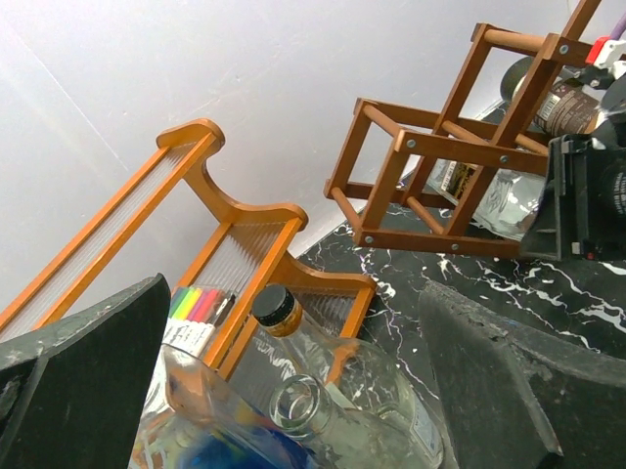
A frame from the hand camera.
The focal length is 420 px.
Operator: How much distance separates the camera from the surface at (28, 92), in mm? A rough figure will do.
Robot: 514 mm.
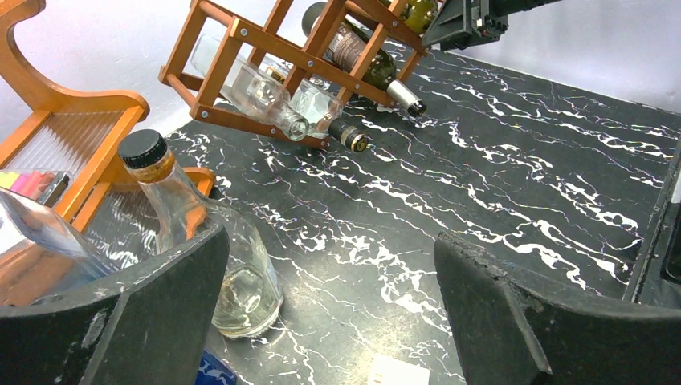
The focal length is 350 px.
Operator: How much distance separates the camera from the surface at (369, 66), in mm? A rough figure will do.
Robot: 536 mm.
